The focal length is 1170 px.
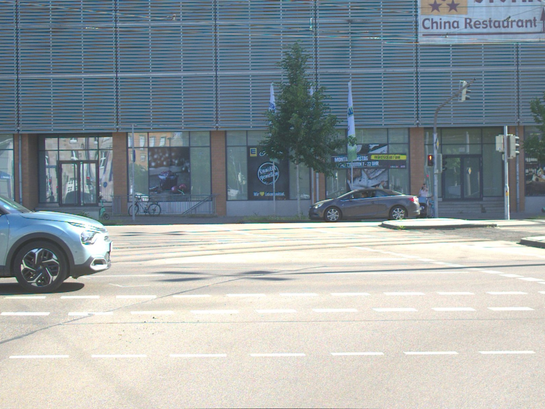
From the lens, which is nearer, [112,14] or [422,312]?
[422,312]

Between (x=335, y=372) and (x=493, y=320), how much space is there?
12.3ft

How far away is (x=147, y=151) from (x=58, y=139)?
11.3 meters

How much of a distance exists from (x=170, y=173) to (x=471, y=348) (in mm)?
53092

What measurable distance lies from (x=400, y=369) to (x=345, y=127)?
148 ft

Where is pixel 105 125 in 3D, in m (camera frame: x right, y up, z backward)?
(-8.99, 4.23, -62.86)

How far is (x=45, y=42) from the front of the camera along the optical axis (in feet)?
207

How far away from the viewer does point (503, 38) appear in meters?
61.9

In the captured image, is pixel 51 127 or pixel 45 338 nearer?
pixel 45 338

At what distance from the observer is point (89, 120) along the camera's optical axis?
207 feet

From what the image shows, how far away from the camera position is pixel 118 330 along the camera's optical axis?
11716 millimetres

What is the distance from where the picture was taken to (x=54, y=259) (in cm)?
1530

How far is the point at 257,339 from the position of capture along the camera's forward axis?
37.0 feet

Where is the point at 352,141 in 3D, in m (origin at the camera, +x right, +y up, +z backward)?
(3.76, 2.91, -54.67)

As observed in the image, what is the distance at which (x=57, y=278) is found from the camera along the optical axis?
15546 mm

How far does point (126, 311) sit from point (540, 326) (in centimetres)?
463

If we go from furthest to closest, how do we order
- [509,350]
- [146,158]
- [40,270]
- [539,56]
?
[539,56], [146,158], [40,270], [509,350]

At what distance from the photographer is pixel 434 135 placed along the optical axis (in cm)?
6272

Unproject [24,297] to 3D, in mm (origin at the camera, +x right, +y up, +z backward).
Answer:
(-3151, -1168, -14814)

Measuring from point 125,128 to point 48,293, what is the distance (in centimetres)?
4808

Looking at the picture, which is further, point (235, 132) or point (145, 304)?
point (235, 132)

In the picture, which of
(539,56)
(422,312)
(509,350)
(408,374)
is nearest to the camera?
(408,374)

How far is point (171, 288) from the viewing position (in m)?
15.8
